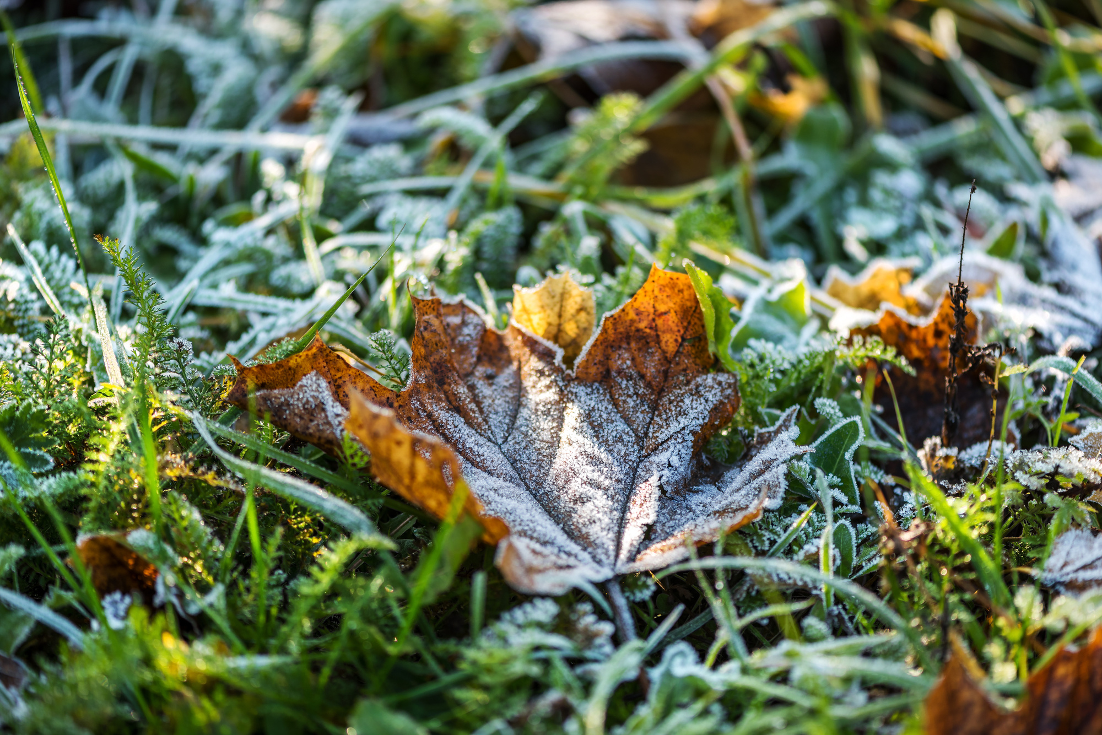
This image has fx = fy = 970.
nearer the camera? the blade of grass at x=813, y=578 or the decaying leaf fragment at x=570, y=435

The blade of grass.

To pick up the blade of grass at x=813, y=578, how wide is it across?

0.1 inches.

Estimate the distance from the camera to the frosted grass blade at x=45, y=156.

7.8 inches.

